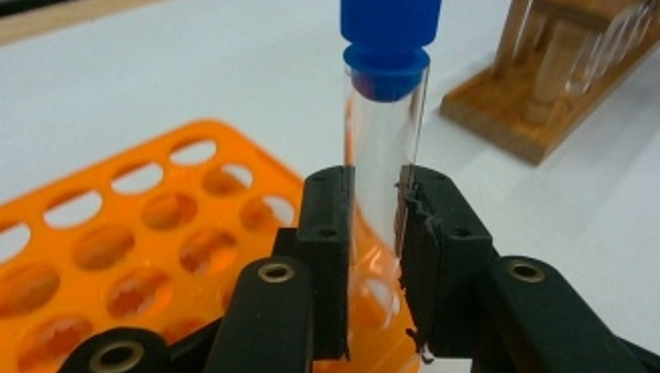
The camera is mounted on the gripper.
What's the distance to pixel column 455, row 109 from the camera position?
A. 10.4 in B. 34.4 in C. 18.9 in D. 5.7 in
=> A.
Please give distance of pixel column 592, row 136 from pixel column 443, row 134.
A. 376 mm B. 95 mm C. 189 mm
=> B.
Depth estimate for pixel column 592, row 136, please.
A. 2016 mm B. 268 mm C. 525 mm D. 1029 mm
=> B.
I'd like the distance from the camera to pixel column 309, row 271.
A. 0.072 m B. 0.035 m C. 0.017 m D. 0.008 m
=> A.
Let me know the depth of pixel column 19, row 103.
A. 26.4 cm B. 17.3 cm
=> A.
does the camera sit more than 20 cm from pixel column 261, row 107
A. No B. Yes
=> B.
